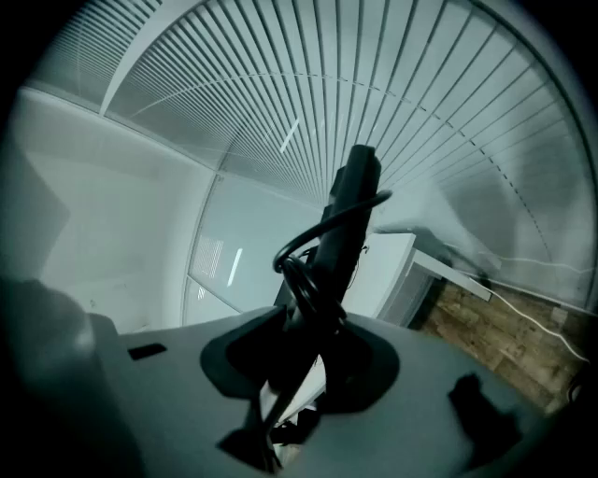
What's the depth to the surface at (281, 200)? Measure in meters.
1.22 m

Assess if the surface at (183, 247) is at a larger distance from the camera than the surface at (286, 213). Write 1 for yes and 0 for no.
1

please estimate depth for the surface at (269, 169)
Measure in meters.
0.73 m

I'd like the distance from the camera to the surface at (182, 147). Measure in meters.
0.80 m

